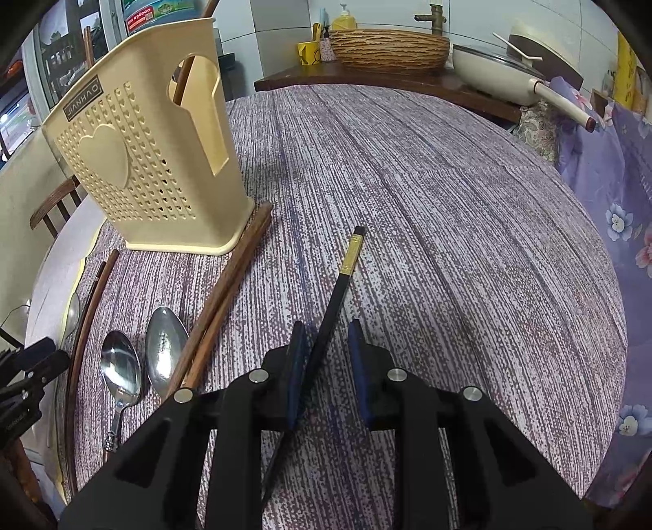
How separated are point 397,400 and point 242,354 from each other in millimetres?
89

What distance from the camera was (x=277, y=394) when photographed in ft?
0.242

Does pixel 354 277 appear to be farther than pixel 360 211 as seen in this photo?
No

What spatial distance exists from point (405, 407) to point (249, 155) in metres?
0.279

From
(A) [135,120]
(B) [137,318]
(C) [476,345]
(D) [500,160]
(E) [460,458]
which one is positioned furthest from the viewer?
(D) [500,160]

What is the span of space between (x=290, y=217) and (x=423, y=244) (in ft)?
0.326

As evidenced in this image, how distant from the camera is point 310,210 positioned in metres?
0.189

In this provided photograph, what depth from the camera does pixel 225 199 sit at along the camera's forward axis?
0.513 ft

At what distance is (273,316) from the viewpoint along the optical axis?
13.8cm

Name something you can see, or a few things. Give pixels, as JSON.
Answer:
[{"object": "pan", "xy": [497, 69]}, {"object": "gold band", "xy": [351, 255]}, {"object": "wicker basket", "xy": [387, 45]}]

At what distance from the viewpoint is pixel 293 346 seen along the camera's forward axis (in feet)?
0.327

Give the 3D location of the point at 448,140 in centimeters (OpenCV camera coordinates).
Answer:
(15.4, -15.6, 25.9)

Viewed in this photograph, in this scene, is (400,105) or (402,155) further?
(400,105)

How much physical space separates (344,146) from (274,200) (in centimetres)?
10.7

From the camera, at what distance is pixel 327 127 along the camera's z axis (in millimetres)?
282

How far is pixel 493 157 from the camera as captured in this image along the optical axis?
235 millimetres

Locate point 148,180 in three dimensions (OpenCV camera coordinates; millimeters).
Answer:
(-109, -51, 119)

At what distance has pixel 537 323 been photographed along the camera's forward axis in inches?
4.53
